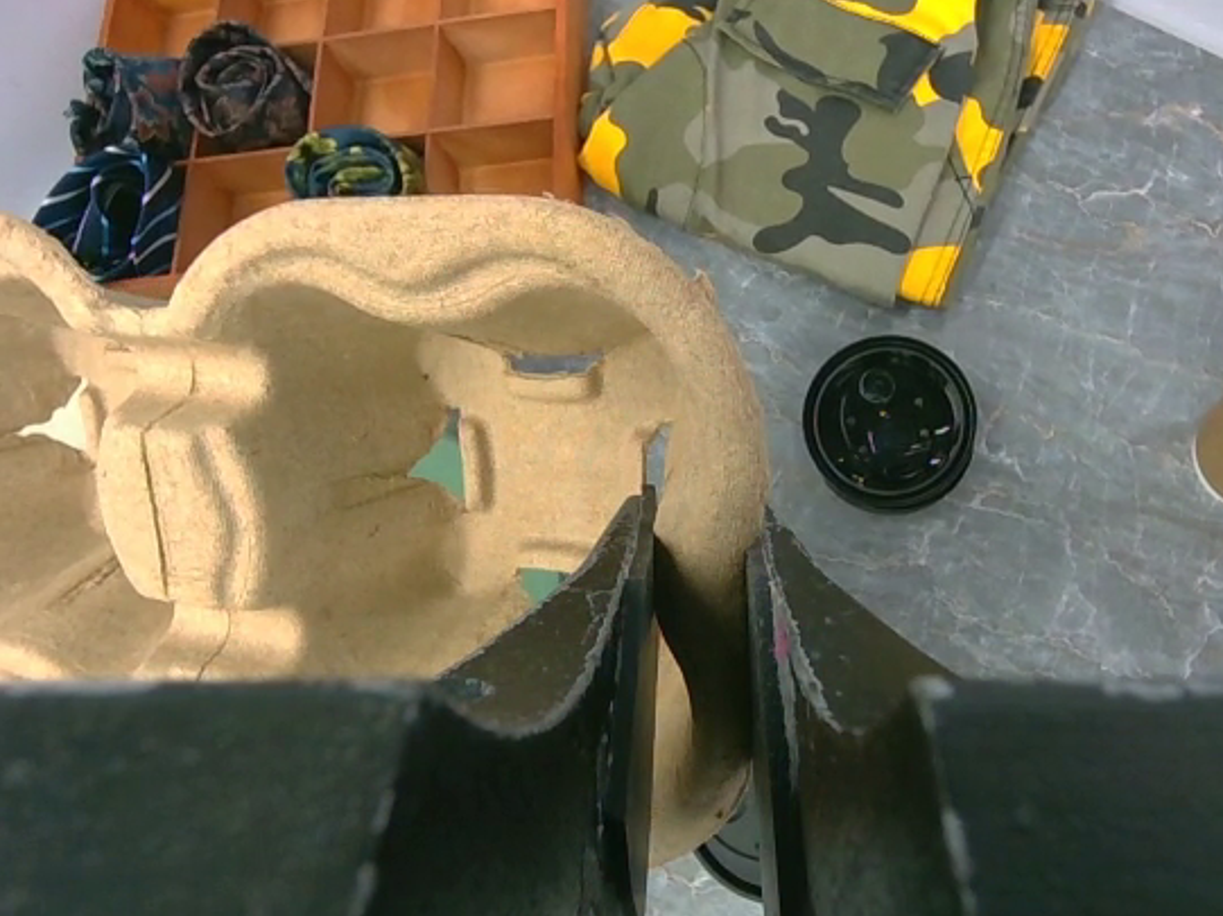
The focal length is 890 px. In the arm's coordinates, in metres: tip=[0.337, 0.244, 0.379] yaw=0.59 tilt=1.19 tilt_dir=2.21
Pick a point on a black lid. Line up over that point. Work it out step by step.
Black lid: pixel (887, 403)
Going straight down, the gripper lands at: (703, 516)
Offset right in the picture ≈ 0.057 m
Offset up in the picture ≈ 0.119 m
Picture right, in the arm's axes = (cos(yaw), sin(yaw)) = (cos(0.59), sin(0.59)) = (0.831, 0.556)
Picture up, in the arm's axes = (-sin(yaw), cos(yaw)) = (-0.556, 0.831)
Move = offset right * picture right + offset up * picture up = 0.057 * (0.831, 0.556) + 0.119 * (-0.556, 0.831) = (-0.019, 0.131) m
Goal = tip + move = (0.337, 0.244) + (-0.019, 0.131) = (0.318, 0.375) m
Distance to move = sqrt((-0.019)^2 + 0.131^2) = 0.132 m
Already lined up (within 0.02 m)? 0.132 >= 0.02, so no
